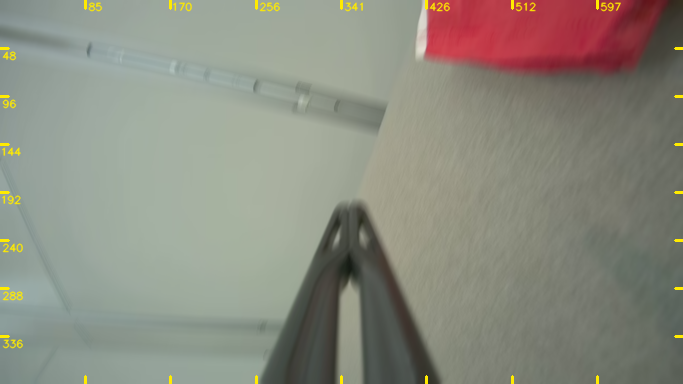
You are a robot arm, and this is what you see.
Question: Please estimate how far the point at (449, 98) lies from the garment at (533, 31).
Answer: I get 12.4 cm.

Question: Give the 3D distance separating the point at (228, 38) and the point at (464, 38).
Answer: Looks like 45.2 cm.

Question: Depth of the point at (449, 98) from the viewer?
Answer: Approximately 25.0 cm.

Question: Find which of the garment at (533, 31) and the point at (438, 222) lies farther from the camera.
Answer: The point at (438, 222) is more distant.

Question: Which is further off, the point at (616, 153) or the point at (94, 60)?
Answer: That's the point at (94, 60).

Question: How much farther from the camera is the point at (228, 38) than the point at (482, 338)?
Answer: My estimate is 30.8 cm.

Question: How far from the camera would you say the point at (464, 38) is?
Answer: Maybe 17.6 cm.

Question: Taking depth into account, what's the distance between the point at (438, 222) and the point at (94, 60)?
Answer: 63.5 cm

